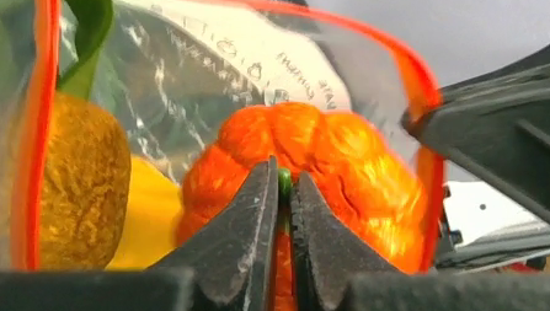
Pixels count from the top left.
(1) Am I right that the spot at pixel (43, 277) is closer to the camera than the spot at pixel (514, 33), or not? (Y/N)
Solution: Y
(2) Am I right that the spot at pixel (260, 155) is closer to the camera than the spot at pixel (481, 176), or not? (Y/N)
Solution: Y
(3) Am I right that the spot at pixel (270, 216) is closer to the camera than the spot at pixel (528, 192), or not? (Y/N)
Solution: Y
(4) Check whether the distance from the camera to the spot at pixel (388, 108) is below 39 cm. (Y/N)
Solution: Y
